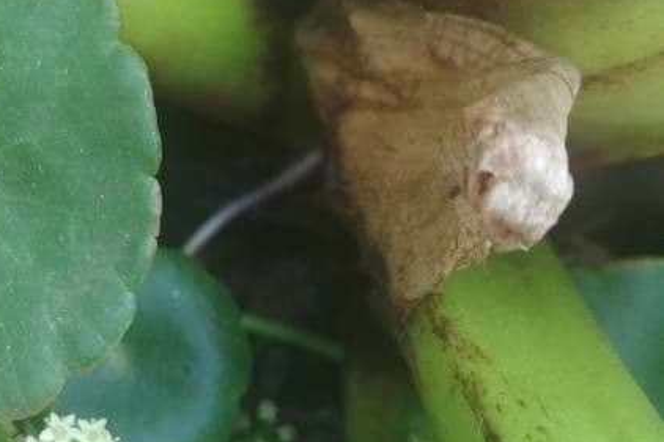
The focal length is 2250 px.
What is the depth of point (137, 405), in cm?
24.7
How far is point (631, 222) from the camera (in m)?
0.279
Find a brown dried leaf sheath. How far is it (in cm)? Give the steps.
Pixel: (441, 139)
Opposite edges: (375, 7), (498, 249)
Span in pixels = √((498 − 375)² + (249 − 7)²) = 271 px
True span ≈ 2.8 cm
Distance = focal length × true span ÷ span in pixels = 2250 × 2.8 ÷ 271 = 23.2 cm
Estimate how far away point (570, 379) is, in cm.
21.6
